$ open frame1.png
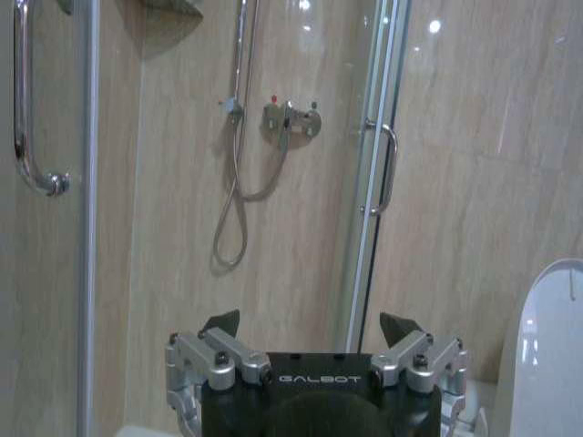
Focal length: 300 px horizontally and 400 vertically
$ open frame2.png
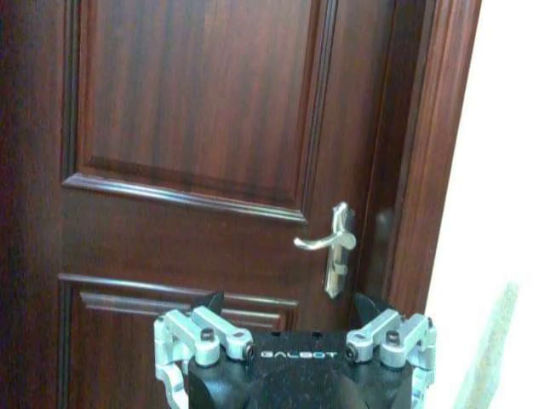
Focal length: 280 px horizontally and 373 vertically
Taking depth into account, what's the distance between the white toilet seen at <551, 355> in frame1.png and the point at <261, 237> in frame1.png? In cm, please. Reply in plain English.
Straight-line distance, the white toilet seen at <551, 355> in frame1.png to the point at <261, 237> in frame1.png: 86.0 centimeters.
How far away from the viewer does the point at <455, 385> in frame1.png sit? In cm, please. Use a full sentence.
The point at <455, 385> in frame1.png sits 14.4 centimeters from the camera.
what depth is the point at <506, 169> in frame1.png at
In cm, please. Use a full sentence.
Measured from the camera, the point at <506, 169> in frame1.png is 103.2 centimeters away.
